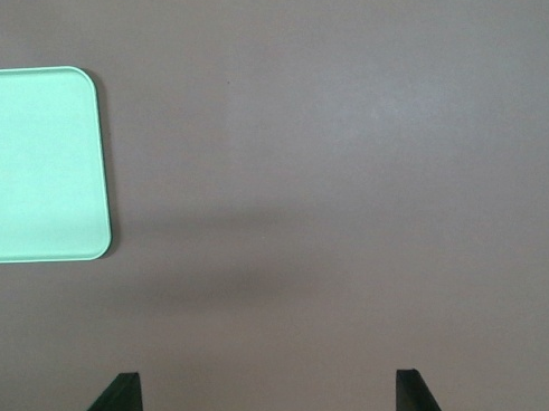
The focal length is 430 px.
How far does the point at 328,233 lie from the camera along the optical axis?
602mm

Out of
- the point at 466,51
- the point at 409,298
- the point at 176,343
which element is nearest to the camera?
the point at 466,51

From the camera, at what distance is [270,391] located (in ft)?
2.096

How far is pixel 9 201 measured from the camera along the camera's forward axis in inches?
24.90

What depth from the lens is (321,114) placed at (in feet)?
1.910

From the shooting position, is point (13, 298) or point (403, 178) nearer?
point (403, 178)

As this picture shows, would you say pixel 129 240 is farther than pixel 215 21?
Yes

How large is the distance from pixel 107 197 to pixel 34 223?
0.116 m

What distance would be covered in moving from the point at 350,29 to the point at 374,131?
0.135m

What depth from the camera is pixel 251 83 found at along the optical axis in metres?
0.585

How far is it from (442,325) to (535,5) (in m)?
0.445

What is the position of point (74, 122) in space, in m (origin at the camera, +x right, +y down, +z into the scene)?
(-0.274, -0.114, 0.611)

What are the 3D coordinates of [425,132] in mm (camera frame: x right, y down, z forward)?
(203, -98, 572)

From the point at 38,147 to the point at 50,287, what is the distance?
203 millimetres

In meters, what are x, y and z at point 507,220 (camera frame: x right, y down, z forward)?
(0.321, 0.021, 0.577)

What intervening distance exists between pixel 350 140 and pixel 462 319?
0.993ft

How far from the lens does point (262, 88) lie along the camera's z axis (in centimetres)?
58.5

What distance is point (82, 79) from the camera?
0.602 meters

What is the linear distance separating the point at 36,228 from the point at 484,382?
27.11 inches

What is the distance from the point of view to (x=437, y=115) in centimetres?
56.8

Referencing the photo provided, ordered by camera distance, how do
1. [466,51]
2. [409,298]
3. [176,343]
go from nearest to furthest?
[466,51]
[409,298]
[176,343]

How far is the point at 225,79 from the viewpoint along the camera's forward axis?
58.8cm
